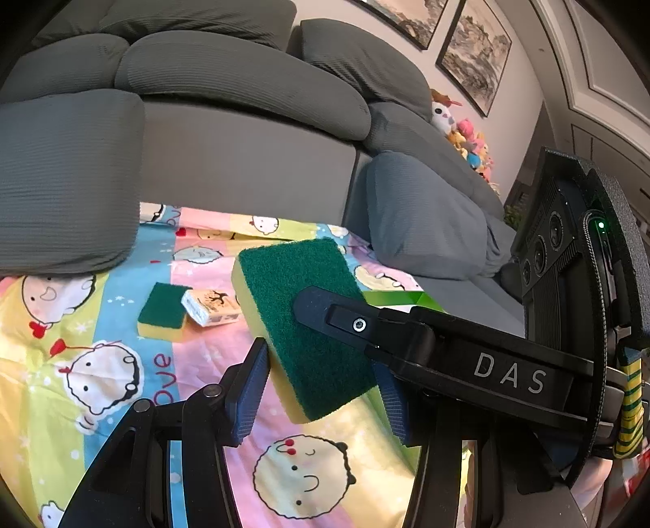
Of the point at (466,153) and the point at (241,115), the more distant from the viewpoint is the point at (466,153).
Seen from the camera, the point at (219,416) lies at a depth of 6.6 centimeters.
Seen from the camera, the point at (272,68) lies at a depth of 44.1 centimeters.
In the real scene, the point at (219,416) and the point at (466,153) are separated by 148.6 centimeters, point to point.
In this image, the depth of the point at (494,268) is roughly 120.8 centimeters.
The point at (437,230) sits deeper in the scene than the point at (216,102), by 26.6 centimeters.
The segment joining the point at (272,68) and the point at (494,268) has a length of 142.9 centimeters.
